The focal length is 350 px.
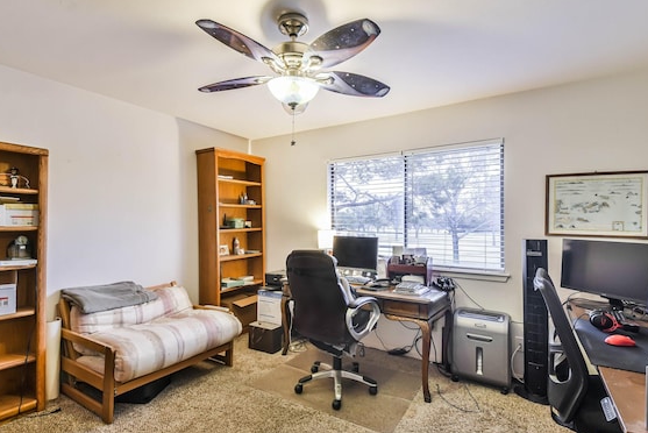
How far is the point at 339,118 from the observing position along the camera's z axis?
368 centimetres

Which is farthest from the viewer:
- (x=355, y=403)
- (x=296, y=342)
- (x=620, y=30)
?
(x=296, y=342)

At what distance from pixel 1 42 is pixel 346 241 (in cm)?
290

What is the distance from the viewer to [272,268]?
173 inches

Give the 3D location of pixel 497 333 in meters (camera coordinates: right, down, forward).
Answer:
(1.34, 0.91, 2.71)

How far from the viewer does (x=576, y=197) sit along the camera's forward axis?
271 centimetres

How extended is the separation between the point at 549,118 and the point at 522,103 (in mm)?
241

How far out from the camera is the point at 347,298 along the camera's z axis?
2.42m

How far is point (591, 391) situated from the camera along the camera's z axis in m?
1.65

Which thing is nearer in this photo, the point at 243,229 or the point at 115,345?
the point at 115,345

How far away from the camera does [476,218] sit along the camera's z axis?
3159 mm

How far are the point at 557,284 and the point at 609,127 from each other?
1.22 m

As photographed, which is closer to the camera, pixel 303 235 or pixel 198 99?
pixel 198 99

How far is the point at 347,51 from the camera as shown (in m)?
1.80

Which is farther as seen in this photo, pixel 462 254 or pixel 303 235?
pixel 303 235

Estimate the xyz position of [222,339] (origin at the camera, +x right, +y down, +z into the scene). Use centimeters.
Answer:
(-86, 104, 292)

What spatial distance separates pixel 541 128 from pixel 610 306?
4.61ft

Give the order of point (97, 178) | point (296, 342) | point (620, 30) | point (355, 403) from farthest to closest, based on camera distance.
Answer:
1. point (296, 342)
2. point (97, 178)
3. point (355, 403)
4. point (620, 30)

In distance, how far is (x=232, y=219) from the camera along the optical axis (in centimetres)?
409

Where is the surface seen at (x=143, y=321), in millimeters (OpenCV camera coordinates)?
(-1537, 899, 2937)

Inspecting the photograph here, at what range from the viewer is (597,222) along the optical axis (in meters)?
2.63

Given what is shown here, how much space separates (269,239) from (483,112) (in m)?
2.73

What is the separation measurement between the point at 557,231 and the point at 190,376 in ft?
10.5
